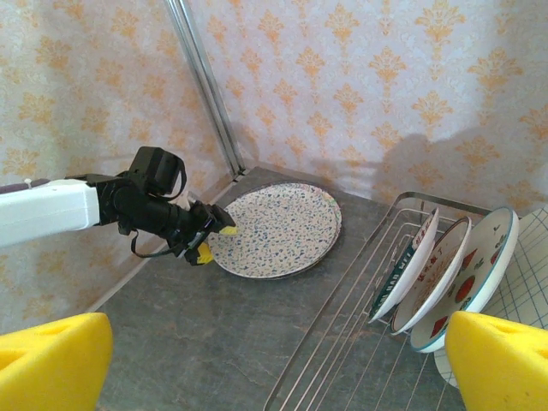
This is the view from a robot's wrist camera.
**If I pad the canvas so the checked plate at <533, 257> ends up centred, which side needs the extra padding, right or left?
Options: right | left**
right

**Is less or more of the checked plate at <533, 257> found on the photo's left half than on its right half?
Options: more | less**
less

